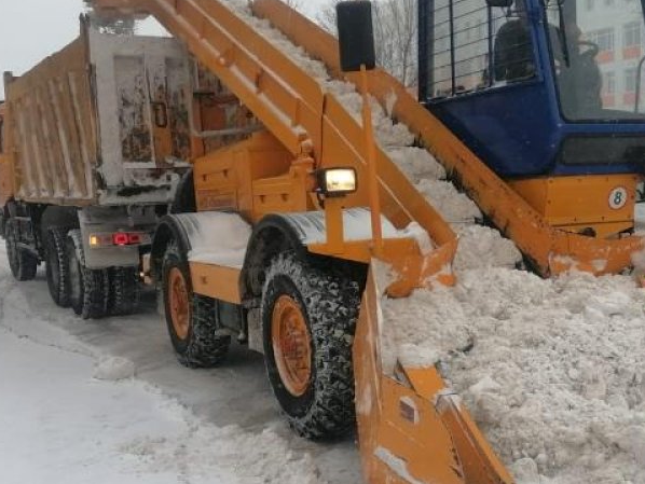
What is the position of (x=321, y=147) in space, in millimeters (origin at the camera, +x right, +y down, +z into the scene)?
(2, -626, 5816)

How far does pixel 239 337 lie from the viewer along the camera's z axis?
6.28m

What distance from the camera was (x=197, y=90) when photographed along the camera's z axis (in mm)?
8779

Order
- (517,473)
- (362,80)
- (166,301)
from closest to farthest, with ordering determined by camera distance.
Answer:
1. (517,473)
2. (362,80)
3. (166,301)

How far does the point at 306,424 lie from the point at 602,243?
6.36 feet

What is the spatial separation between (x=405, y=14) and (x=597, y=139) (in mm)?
18919

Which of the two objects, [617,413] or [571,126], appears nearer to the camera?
[617,413]

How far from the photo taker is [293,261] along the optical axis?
16.7 feet

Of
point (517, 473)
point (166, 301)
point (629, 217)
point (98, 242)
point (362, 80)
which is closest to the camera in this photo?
point (517, 473)

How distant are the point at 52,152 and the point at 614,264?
7611 mm

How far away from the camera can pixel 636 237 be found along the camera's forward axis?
4.65 m

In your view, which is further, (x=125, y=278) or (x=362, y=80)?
(x=125, y=278)

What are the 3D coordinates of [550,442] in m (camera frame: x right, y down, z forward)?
(0.94, 0.83, 3.46)

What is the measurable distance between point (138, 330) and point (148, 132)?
6.80 feet

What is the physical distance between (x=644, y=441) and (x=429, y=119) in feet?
9.55

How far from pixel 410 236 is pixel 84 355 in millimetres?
4453

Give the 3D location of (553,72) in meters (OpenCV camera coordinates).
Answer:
(1.32, -0.96, 4.91)

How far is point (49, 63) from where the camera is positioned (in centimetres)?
1019

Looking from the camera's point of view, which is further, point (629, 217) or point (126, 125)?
point (126, 125)

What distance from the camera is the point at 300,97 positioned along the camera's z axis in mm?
6142

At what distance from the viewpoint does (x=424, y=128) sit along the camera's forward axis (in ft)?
18.6

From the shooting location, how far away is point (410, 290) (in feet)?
14.7

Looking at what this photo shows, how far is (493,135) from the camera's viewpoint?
5.26m
